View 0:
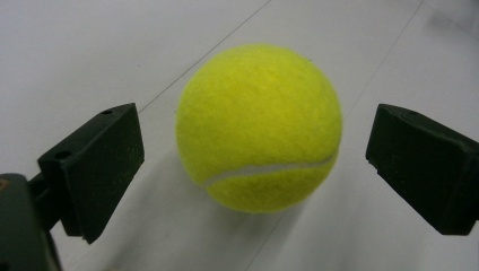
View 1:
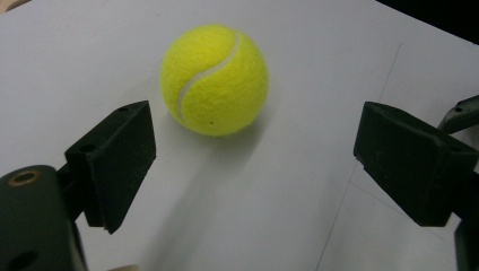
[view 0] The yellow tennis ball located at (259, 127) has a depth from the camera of 2.8 in.
